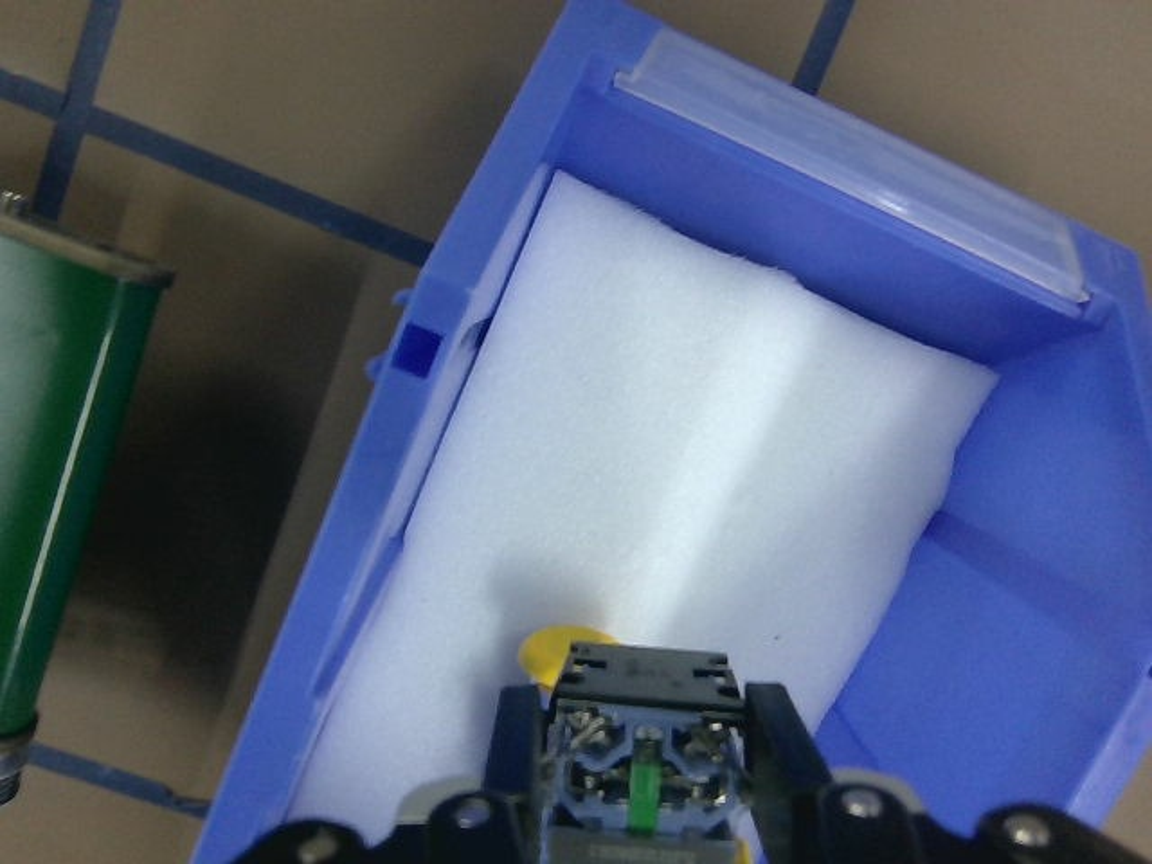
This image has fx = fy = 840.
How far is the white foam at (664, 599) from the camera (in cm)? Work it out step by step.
Actual span ≈ 17.1 cm
Edges: (422, 491), (843, 679)
Apparent span = sqrt((843 - 422)^2 + (679 - 491)^2) = 461 px
Depth = focal length * actual span / apparent span = 840 * 17.1 / 461 = 31.2 cm
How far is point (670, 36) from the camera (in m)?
0.249
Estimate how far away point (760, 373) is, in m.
0.291
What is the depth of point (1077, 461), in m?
0.250
